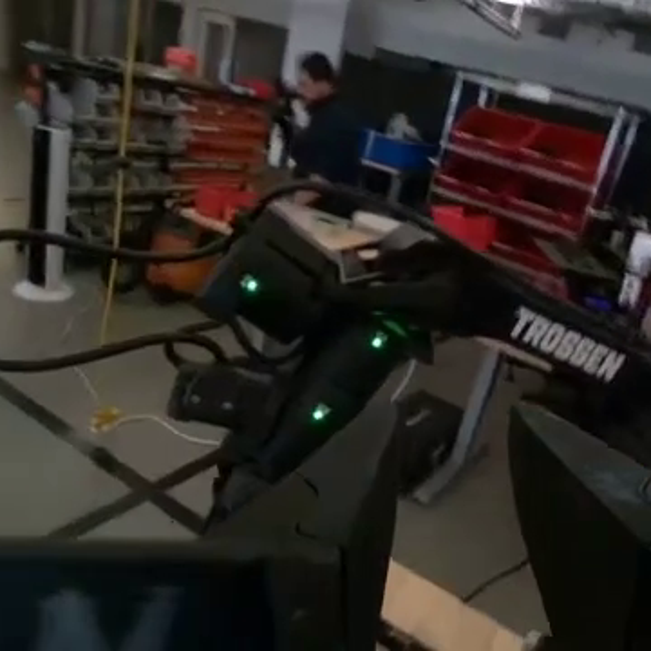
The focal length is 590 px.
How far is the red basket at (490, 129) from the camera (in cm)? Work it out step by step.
Physical span ≈ 51.2 cm
Edge pixels: (459, 123), (527, 140)
Span in the image = √((527 − 459)² + (140 − 123)²) = 70 px
Depth = focal length × physical span ÷ span in the image = 590 × 51.2 ÷ 70 = 431.5 cm
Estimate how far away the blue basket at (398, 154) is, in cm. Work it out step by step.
Physical span ≈ 55.1 cm
Edge pixels: (361, 145), (428, 161)
Span in the image = √((428 − 361)² + (161 − 145)²) = 69 px
Depth = focal length × physical span ÷ span in the image = 590 × 55.1 ÷ 69 = 471.1 cm
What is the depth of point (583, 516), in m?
0.07
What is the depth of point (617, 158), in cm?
395.5
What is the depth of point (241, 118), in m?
4.25
